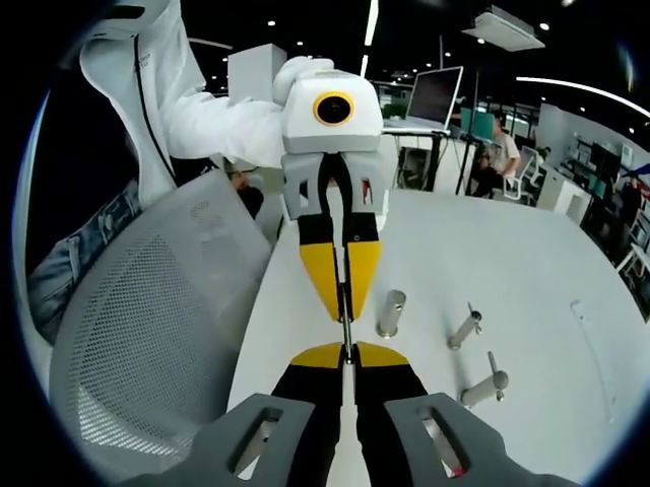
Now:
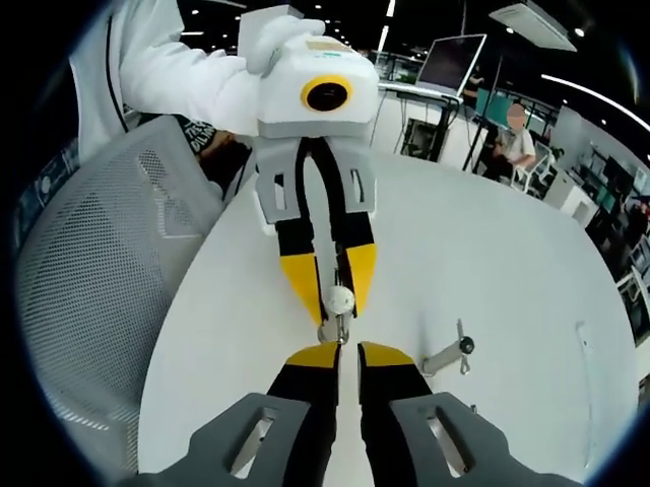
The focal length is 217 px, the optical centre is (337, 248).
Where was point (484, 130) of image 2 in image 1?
[472, 148]
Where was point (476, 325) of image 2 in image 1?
[482, 311]
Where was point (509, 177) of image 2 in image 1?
[501, 187]
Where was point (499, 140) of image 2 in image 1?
[486, 154]
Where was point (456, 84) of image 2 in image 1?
[443, 118]
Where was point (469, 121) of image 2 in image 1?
[457, 141]
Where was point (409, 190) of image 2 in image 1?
[416, 220]
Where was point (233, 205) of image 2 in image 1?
[278, 244]
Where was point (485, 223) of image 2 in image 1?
[480, 237]
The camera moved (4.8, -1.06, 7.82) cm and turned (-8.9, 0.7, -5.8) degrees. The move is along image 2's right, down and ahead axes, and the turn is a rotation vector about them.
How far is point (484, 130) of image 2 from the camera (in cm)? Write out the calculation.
In image 1: (472, 148)
Lens distortion: too large to triangulate
Estimated depth ~ 139.4 cm
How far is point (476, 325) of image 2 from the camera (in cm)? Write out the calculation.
In image 1: (482, 311)
Lens distortion: too large to triangulate
Estimated depth ~ 18.2 cm
